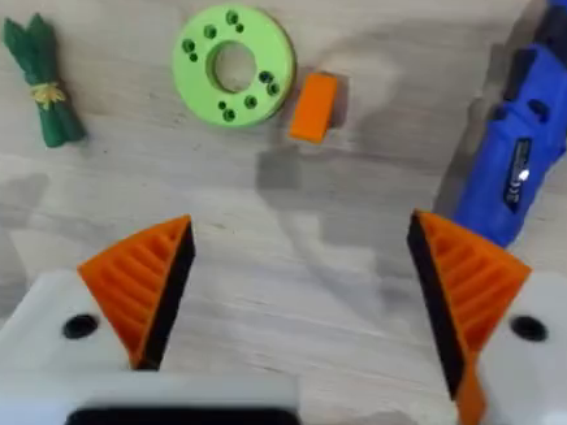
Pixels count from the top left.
[request] does the spot at pixel x=280, y=339 sit further than 90 centimeters away from the lens
A: Yes B: No
[reply] B
[request] hey which is further back, the spot at pixel x=489, y=156 or the spot at pixel x=225, y=216
A: the spot at pixel x=225, y=216 B: the spot at pixel x=489, y=156
[reply] A
[request] Work out how far the spot at pixel x=492, y=212 is from the camera's viewpoint.
A: 15 centimeters B: 69 centimeters C: 32 centimeters
[reply] C
[request] How far does the camera sit from the spot at pixel x=37, y=212?
A: 21 centimeters B: 85 centimeters C: 42 centimeters D: 10 centimeters
[reply] C
[request] How far from the spot at pixel x=489, y=156 is the spot at pixel x=37, y=212?
A: 18 centimeters B: 37 centimeters
[reply] B
[request] Along the viewing direction, how far away is the spot at pixel x=249, y=246?
A: 40 centimeters B: 8 centimeters C: 14 centimeters D: 24 centimeters
[reply] A
